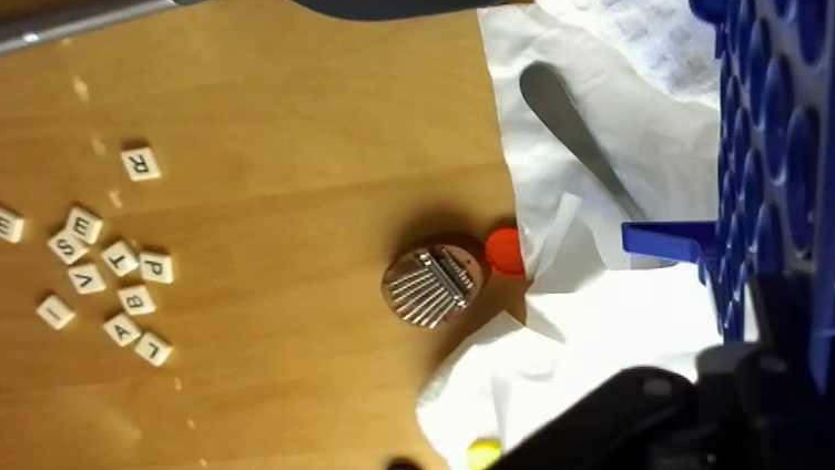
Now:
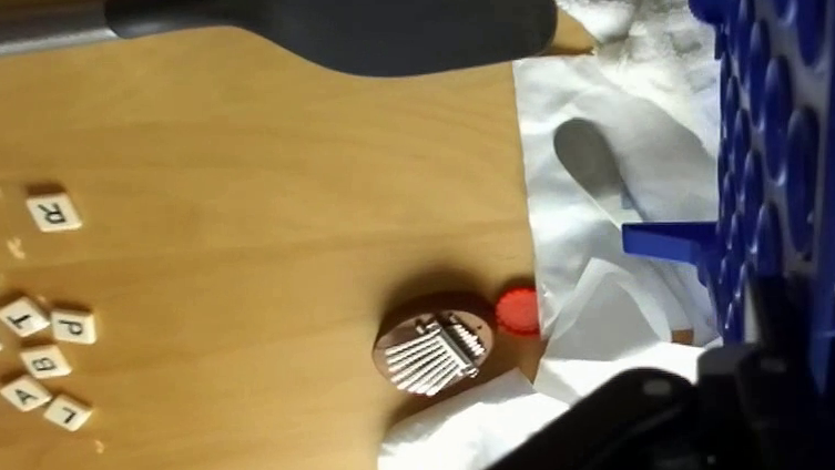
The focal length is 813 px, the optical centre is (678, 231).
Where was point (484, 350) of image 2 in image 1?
[474, 285]
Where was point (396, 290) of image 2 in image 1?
[403, 231]
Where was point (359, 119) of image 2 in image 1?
[363, 72]
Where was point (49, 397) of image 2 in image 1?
[139, 333]
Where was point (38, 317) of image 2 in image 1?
[130, 258]
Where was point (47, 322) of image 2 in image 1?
[136, 262]
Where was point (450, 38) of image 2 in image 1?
out of view
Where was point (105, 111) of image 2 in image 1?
[176, 75]
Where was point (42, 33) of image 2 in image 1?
[124, 4]
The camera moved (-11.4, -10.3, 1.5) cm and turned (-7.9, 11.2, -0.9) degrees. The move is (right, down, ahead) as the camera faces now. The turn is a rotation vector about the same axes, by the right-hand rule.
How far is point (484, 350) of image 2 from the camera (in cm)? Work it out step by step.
Match in image 1: (474, 285)
Lens distortion: small
With the camera's turn undone = (474, 285) rotated by (7.9, -11.2, 0.9) degrees = (294, 167)
Shift in x = 294 - 484 = -190 px
Pixels from centre = 294 - 678 = -384 px
Depth = (focal length * move right - pixels from centre * move ahead) / shift = (813 * (-11.4) - (-384) * 1.5) / (-190) = (-9268.2 - (-576)) / (-190) = -8692.2 / (-190) = 45.7 cm
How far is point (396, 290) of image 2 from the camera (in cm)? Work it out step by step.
Match in image 1: (403, 231)
Lens distortion: small
With the camera's turn undone = (403, 231) rotated by (7.9, -11.2, 0.9) degrees = (207, 106)
Shift in x = 207 - 396 = -189 px
Pixels from centre = 207 - 678 = -471 px
Depth = (focal length * move right - pixels from centre * move ahead) / shift = (813 * (-11.4) - (-471) * 1.5) / (-189) = (-9268.2 - (-706.5)) / (-189) = -8561.7 / (-189) = 45.3 cm
